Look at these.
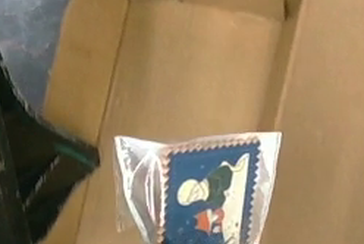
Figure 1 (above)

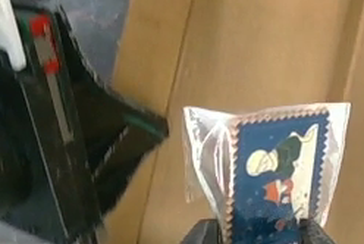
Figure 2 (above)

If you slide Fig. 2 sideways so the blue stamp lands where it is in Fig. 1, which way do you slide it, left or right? Left.
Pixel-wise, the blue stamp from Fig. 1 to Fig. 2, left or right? Right.
